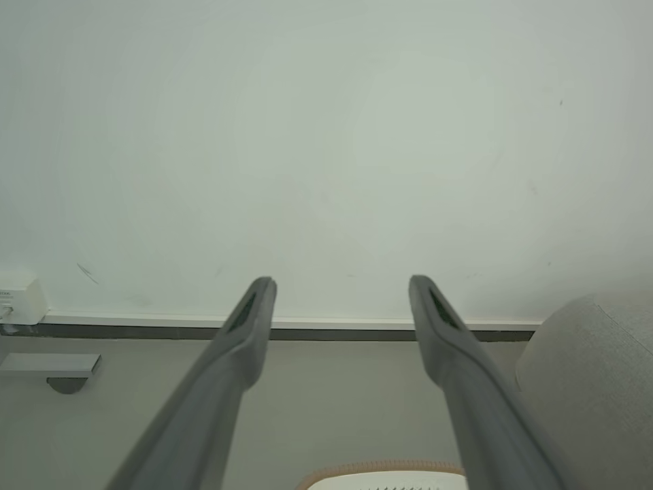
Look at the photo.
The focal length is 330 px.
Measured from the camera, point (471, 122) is 60.4 centimeters away.
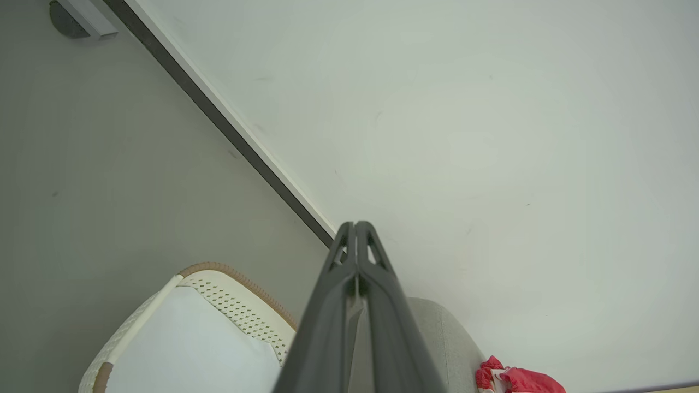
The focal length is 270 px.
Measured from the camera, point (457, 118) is 59.7 centimeters away.
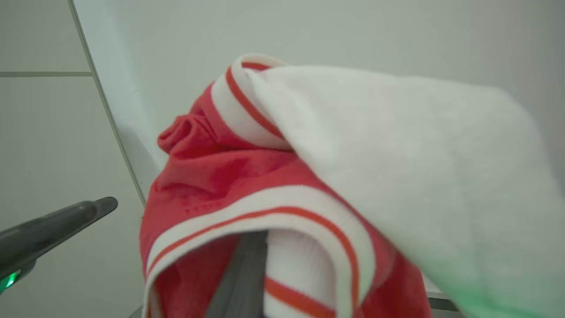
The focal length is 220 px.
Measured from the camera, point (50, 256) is 56.2 centimeters away.
